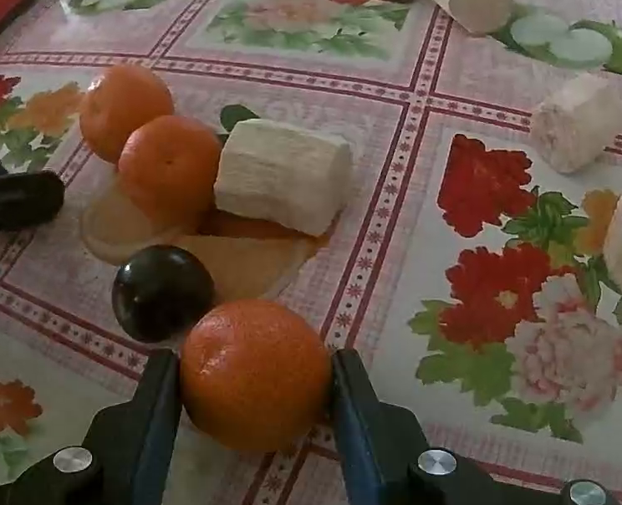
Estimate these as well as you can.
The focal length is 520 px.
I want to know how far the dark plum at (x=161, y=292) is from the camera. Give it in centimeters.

I'd say 13.1 centimeters.

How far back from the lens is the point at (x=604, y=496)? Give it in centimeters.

About 6.9 centimeters from the camera.

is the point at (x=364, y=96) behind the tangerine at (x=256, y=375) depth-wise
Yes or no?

yes

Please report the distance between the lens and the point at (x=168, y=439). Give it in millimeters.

Close to 95 millimeters.

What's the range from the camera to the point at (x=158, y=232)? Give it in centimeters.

Its depth is about 16.4 centimeters.

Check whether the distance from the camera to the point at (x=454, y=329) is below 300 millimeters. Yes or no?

yes

